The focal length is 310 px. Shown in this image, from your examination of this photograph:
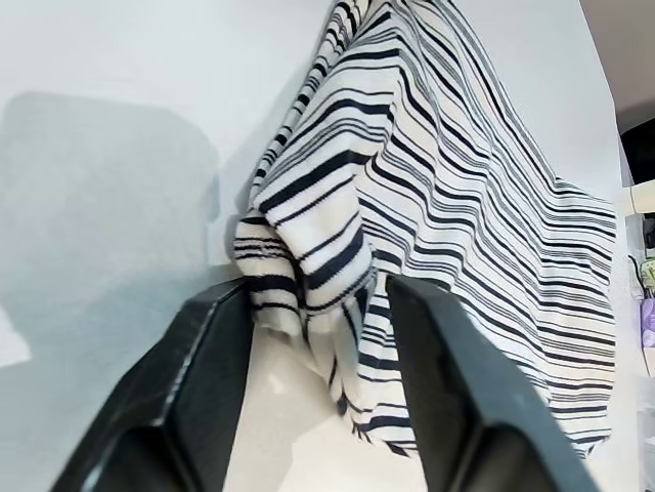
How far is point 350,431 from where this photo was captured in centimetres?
11.8

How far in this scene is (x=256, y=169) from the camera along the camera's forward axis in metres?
0.10

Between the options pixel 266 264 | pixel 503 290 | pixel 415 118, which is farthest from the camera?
pixel 503 290

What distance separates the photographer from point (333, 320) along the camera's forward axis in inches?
3.73

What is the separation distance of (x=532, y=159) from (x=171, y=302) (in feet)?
1.00

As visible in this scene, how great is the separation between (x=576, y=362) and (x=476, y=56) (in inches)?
9.34

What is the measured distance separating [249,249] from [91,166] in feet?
0.14

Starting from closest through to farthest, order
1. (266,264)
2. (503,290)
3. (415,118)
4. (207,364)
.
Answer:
(207,364), (266,264), (415,118), (503,290)

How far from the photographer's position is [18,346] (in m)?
0.07

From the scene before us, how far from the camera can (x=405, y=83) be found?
0.14 m

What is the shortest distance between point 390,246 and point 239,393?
0.270 feet

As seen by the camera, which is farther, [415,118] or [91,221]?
[415,118]

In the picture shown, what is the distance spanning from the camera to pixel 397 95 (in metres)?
0.13

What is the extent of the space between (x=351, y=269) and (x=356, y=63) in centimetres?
8.2

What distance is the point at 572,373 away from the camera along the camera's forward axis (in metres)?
0.24

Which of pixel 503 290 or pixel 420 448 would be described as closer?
pixel 420 448

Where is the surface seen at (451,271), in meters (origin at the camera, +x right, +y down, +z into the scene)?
(0.066, 0.003, 0.164)

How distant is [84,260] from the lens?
0.251ft

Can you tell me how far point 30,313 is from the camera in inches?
2.75

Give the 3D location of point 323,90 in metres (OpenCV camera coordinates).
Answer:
(-0.001, -0.061, 0.109)

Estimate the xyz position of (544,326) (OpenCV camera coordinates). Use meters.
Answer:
(0.165, 0.046, 0.235)
